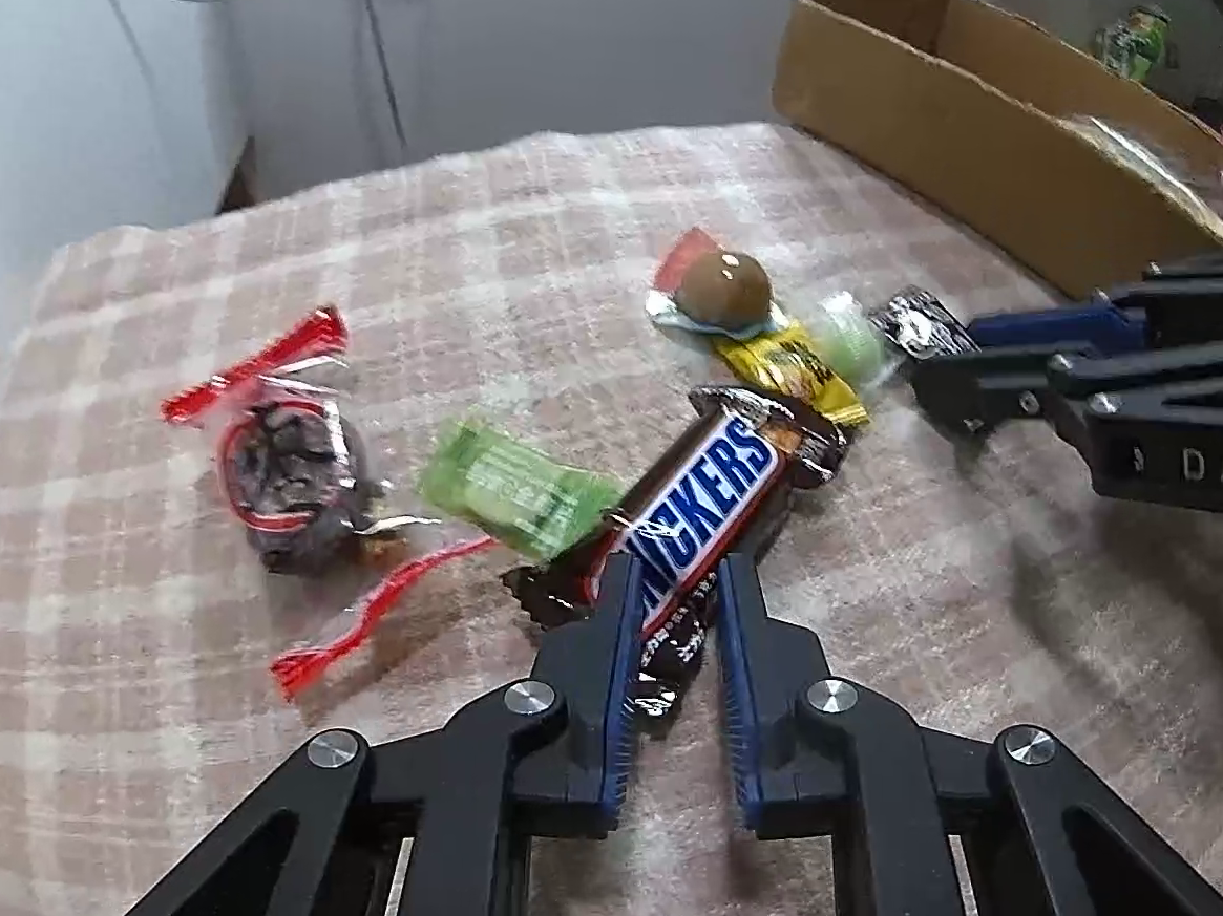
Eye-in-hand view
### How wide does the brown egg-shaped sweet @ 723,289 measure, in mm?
Close to 26 millimeters.

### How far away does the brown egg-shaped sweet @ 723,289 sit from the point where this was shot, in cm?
17.6 centimeters from the camera.

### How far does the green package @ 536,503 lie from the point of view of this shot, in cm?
The camera is 14.3 centimeters from the green package @ 536,503.

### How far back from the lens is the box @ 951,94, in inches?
Roughly 8.0 inches from the viewpoint.

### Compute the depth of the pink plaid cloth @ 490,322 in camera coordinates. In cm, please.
17.8 centimeters or so.

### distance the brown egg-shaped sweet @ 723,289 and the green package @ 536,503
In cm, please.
The distance is about 7.8 centimeters.

